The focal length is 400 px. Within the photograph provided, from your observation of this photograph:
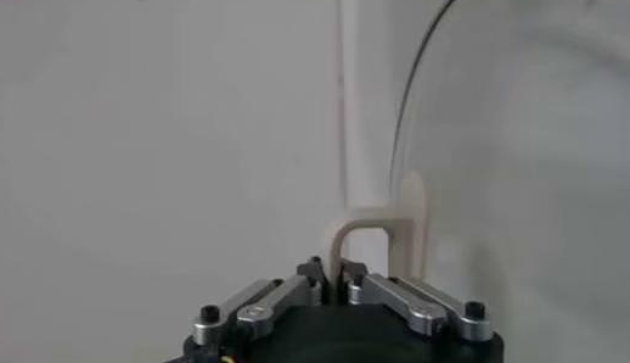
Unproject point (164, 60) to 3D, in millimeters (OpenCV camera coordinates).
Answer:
(-196, -158, 513)

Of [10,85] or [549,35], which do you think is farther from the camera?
[10,85]

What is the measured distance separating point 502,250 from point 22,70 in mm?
569

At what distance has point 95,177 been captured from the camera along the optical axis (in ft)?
1.708

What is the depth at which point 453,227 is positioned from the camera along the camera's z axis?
0.842 feet

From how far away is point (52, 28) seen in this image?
0.486 metres

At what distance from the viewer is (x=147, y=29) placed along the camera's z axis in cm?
50.4

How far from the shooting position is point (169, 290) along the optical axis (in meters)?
0.559

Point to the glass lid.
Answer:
[549,128]

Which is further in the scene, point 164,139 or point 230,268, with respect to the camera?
point 230,268

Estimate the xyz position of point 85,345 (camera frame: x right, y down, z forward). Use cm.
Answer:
(-32.0, 22.7, 55.1)

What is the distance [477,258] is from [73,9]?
0.537 metres

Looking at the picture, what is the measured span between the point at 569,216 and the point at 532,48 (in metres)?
0.073

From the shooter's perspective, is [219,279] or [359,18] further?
[219,279]

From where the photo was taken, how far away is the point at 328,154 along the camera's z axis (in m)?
0.566

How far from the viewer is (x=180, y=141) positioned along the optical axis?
53.2 centimetres

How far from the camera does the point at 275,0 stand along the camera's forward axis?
52.3cm

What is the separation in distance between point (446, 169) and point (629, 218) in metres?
0.127
